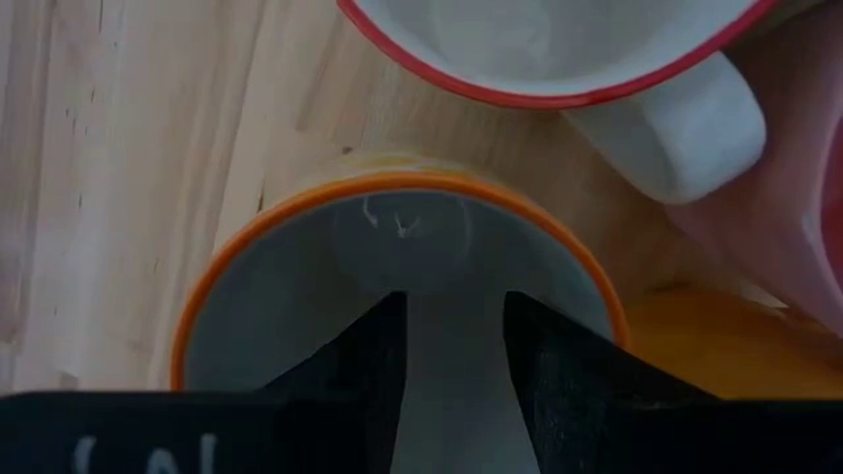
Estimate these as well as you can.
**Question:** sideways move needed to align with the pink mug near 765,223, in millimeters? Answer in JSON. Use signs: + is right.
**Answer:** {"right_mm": 61}

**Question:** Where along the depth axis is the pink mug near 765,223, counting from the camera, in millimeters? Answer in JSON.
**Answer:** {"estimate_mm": 87}

